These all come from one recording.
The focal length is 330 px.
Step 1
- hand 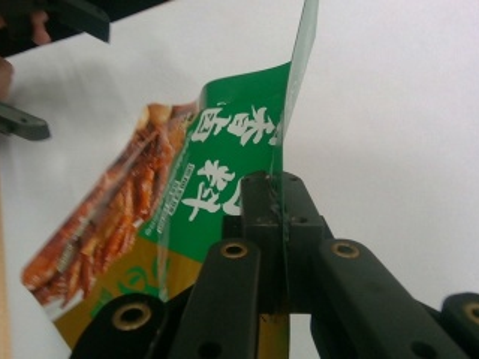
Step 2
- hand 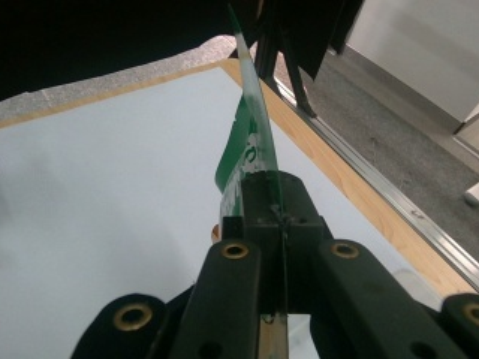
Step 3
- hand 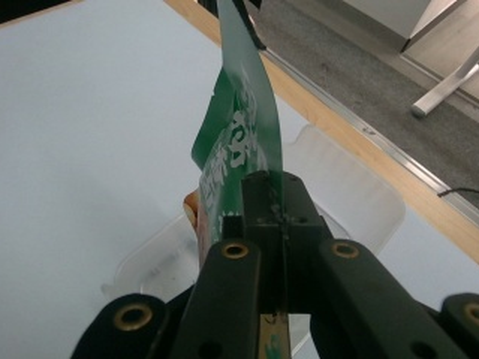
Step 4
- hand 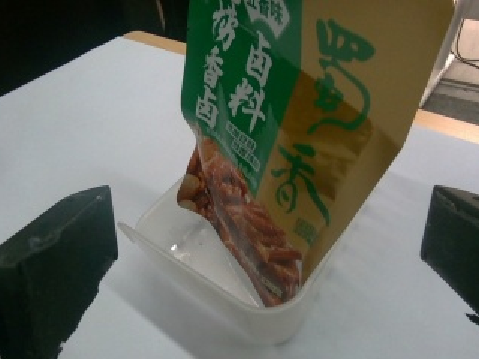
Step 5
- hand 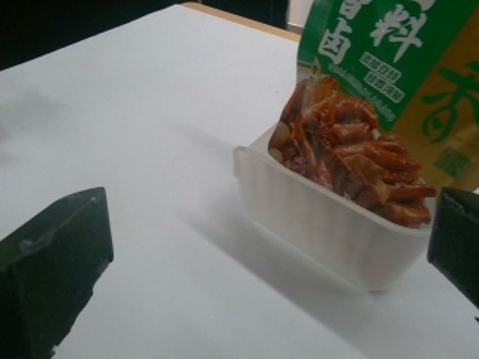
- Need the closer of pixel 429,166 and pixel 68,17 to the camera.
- Pixel 429,166.
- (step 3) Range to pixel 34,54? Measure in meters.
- 0.457 m.
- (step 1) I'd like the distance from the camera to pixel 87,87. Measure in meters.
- 0.317 m.
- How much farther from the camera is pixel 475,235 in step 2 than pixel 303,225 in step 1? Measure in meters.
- 1.120 m.
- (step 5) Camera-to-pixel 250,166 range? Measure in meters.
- 0.216 m.
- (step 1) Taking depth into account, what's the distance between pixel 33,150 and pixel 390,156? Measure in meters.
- 0.291 m.
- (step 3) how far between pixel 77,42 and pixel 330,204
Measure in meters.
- 0.424 m.
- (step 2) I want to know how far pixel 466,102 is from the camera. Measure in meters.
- 1.418 m.
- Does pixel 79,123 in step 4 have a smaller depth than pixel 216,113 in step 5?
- No.
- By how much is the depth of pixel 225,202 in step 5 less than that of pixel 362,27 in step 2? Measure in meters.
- 1.336 m.
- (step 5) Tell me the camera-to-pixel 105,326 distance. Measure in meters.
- 0.223 m.
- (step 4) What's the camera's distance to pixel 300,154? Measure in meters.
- 0.153 m.
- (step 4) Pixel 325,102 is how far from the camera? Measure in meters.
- 0.133 m.
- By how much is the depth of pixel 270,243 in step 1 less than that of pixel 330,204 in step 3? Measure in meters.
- 0.283 m.
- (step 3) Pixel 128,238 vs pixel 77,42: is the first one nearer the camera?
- Yes.
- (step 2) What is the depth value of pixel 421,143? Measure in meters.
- 1.458 m.
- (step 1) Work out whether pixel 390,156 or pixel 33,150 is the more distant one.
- Pixel 33,150.
